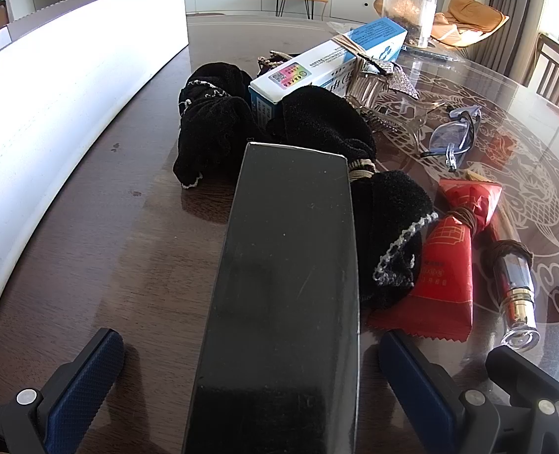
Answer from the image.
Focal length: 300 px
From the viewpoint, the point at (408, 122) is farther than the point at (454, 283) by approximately 4.8 in.
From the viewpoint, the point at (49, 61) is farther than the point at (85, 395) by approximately 2.0 in.
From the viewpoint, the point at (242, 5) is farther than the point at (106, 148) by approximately 76.7 in.
